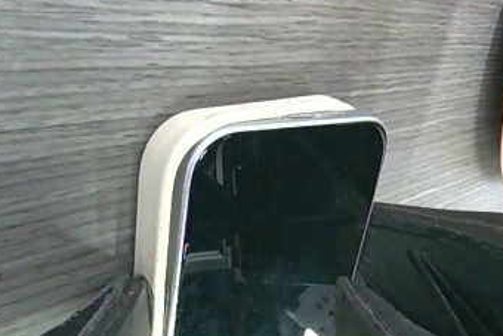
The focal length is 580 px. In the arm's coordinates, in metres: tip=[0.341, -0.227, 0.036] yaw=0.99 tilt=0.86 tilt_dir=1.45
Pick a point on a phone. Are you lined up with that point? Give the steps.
Phone: pixel (258, 191)
Where the gripper would land if lowered vertically: (227, 280)
Gap right in the picture: about 0.010 m
Gap up in the picture: about 0.022 m
Picture right, in the arm's axes = (cos(yaw), sin(yaw)) = (cos(0.99), sin(0.99)) = (0.549, 0.836)
Picture up, in the arm's axes = (-sin(yaw), cos(yaw)) = (-0.836, 0.549)
Move = gap right * picture right + gap up * picture up = 0.010 * (0.549, 0.836) + 0.022 * (-0.836, 0.549) = (-0.013, 0.020) m
Goal = tip + move = (0.341, -0.227) + (-0.013, 0.020) = (0.328, -0.207) m
Length of the move = sqrt((-0.013)^2 + 0.020^2) = 0.024 m
Lined up (within 0.02 m)? 0.024 >= 0.02, so no
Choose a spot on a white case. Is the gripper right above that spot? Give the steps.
White case: pixel (182, 139)
Where the gripper would land if lowered vertically: (227, 280)
Gap right in the picture: about -0.007 m
Gap up in the picture: about 0.041 m
Picture right, in the arm's axes = (cos(yaw), sin(yaw)) = (cos(0.99), sin(0.99)) = (0.549, 0.836)
Picture up, in the arm's axes = (-sin(yaw), cos(yaw)) = (-0.836, 0.549)
Move = gap right * picture right + gap up * picture up = -0.007 * (0.549, 0.836) + 0.041 * (-0.836, 0.549) = (-0.038, 0.017) m
Goal = tip + move = (0.341, -0.227) + (-0.038, 0.017) = (0.303, -0.210) m
Length of the move = sqrt((-0.038)^2 + 0.017^2) = 0.042 m
Lined up (within 0.02 m)? 0.042 >= 0.02, so no
